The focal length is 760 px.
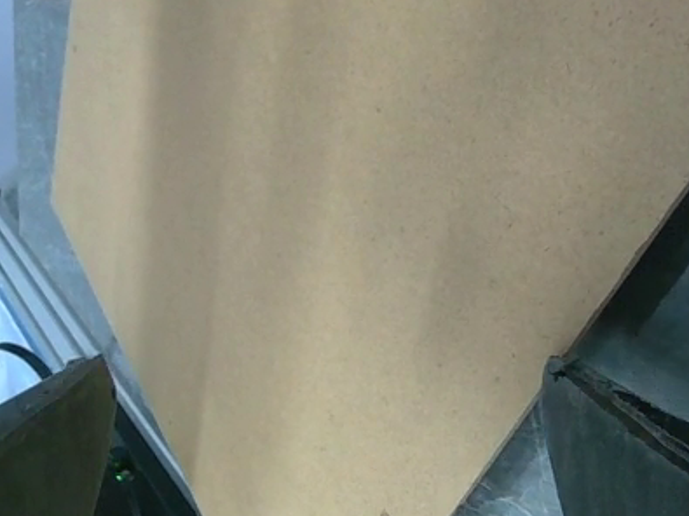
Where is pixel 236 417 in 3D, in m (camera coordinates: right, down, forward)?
(-0.040, 0.059, 0.277)

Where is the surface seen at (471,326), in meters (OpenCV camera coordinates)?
(0.030, 0.016, 0.178)

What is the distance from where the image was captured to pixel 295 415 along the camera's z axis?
0.802 feet

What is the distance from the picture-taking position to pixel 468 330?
17.9 cm

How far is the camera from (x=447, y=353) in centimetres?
18.5

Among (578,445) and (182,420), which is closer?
(578,445)

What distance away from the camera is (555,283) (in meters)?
0.158

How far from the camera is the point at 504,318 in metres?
0.170

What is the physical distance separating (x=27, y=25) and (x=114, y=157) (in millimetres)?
149

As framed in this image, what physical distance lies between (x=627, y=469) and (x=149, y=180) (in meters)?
0.249

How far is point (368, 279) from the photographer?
20.6 cm

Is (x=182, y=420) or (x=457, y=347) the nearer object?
(x=457, y=347)

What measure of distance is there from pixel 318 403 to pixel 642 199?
0.125 m

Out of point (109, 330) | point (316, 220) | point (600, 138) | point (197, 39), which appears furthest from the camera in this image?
point (109, 330)

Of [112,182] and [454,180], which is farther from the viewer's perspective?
[112,182]

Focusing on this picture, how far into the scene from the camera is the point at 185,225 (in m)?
0.291

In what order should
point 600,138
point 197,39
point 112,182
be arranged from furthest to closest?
point 112,182 > point 197,39 > point 600,138

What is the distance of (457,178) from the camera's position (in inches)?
6.97

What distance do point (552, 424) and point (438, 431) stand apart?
0.175 feet

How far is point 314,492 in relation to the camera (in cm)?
24.1

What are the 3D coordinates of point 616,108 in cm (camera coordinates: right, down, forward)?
(5.1, -2.8, 14.4)

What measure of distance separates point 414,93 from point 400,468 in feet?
0.328

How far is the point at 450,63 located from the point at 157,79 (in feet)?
0.509
